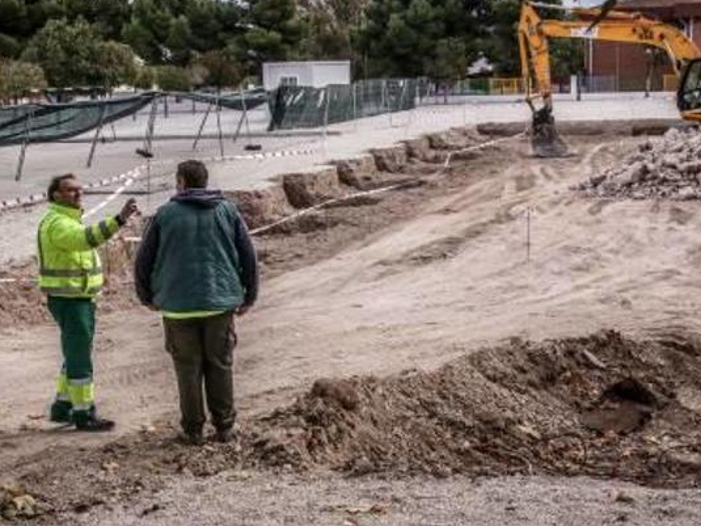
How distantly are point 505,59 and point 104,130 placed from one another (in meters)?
32.1

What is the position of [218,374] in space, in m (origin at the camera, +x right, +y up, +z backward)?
(-0.86, -0.72, -7.98)

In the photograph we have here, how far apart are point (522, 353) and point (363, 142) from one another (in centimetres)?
2297

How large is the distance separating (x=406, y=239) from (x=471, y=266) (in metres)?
2.51

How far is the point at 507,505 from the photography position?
6371 mm

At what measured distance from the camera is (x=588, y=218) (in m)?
20.2

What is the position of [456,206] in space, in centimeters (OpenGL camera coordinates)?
(196, 104, -2250)

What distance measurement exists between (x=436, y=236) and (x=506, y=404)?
9.82m

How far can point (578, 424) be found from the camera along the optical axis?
9177 millimetres

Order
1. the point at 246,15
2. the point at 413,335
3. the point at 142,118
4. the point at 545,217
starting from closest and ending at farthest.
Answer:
the point at 413,335, the point at 545,217, the point at 142,118, the point at 246,15

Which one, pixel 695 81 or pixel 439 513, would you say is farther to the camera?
pixel 695 81

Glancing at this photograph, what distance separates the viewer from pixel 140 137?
3822 centimetres

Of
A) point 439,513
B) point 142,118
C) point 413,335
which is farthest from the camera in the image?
point 142,118

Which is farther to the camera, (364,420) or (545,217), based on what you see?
(545,217)

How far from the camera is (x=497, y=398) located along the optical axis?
9304mm

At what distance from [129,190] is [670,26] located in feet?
50.9

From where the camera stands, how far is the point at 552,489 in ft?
22.2

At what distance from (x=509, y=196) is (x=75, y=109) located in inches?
355

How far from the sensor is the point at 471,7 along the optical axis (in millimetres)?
65741

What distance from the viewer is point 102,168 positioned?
27.2 meters

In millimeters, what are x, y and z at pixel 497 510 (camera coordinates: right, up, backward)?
(754, -1272, -6267)

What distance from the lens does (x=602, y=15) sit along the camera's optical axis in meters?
2.24

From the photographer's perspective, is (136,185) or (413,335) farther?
(136,185)
